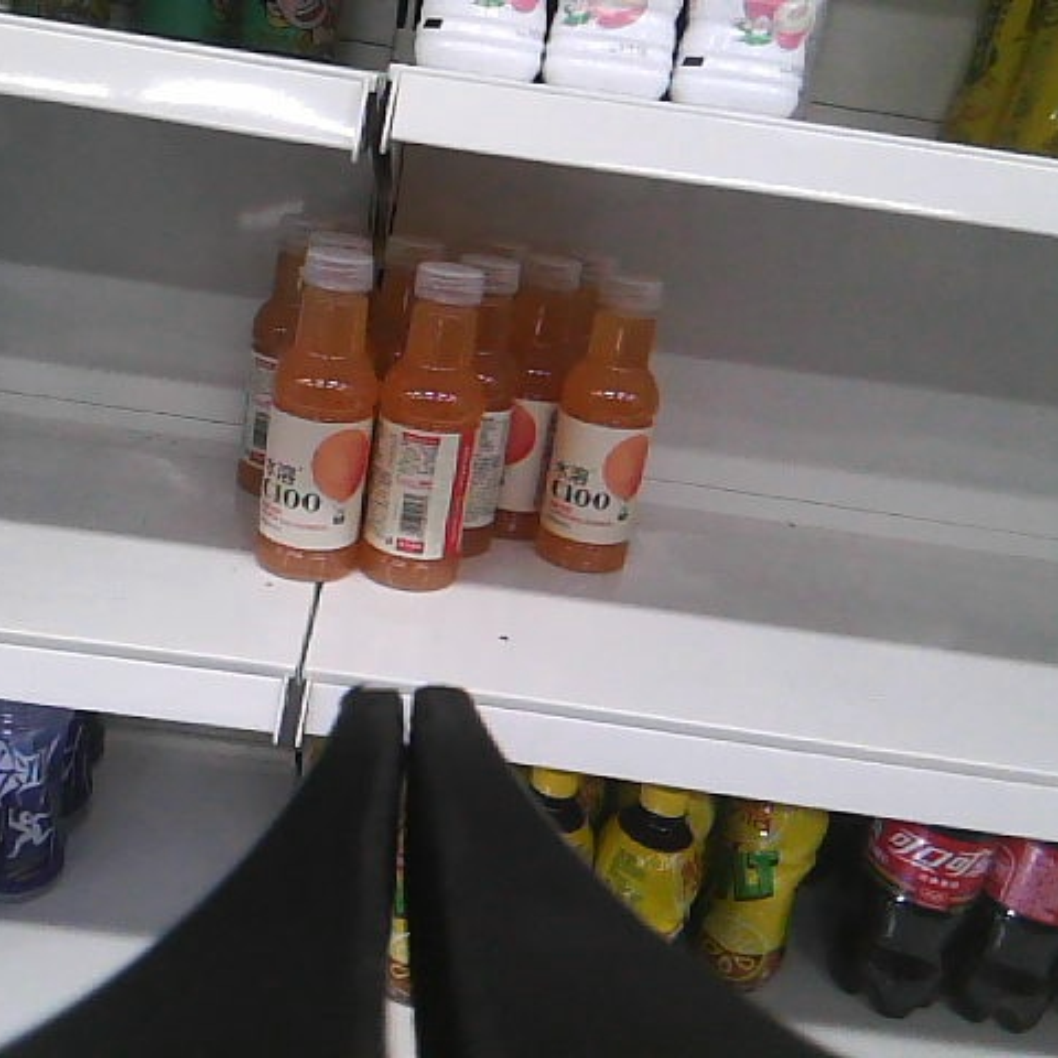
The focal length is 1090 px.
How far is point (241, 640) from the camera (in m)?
0.593
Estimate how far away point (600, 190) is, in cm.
81.1
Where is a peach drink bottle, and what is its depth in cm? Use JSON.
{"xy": [325, 384], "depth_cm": 63.0}
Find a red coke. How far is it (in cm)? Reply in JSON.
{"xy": [1039, 891], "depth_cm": 75.5}
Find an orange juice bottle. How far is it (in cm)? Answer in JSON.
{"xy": [433, 395], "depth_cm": 63.8}
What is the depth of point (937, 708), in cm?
63.4
